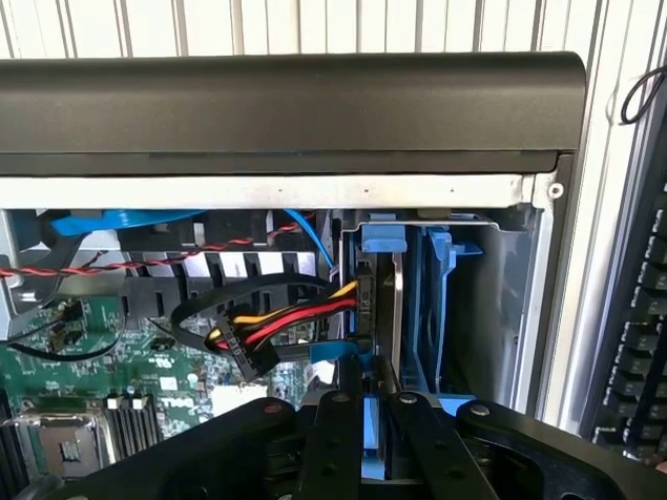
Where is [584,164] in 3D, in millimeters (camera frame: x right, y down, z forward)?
(184, -63, 301)

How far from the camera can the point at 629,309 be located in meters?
0.308

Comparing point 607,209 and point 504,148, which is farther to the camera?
point 607,209

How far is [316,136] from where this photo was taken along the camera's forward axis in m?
0.132

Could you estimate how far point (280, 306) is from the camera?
232mm

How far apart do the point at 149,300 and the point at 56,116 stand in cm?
12.6

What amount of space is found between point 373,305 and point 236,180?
0.236ft

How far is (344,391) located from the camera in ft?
0.375

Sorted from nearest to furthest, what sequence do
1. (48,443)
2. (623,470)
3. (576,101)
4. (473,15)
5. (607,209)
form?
(623,470) → (576,101) → (473,15) → (607,209) → (48,443)

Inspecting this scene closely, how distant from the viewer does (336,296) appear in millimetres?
162

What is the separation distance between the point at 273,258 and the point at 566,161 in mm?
143

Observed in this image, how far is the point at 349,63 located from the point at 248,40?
0.626 ft

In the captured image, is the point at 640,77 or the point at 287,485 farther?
the point at 640,77

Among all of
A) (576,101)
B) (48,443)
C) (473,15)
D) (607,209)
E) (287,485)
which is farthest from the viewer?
(48,443)

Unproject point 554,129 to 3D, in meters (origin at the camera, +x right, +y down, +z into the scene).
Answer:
(0.069, -0.038, 0.129)

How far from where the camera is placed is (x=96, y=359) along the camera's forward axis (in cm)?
33.5

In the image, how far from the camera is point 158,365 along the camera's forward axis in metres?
0.335

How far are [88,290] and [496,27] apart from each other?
0.360m

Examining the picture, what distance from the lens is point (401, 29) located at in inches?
11.09

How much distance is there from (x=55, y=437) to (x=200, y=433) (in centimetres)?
35.9

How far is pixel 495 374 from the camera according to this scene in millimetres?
187

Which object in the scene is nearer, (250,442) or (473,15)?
(250,442)

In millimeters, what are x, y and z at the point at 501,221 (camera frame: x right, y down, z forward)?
(63, -11, 154)
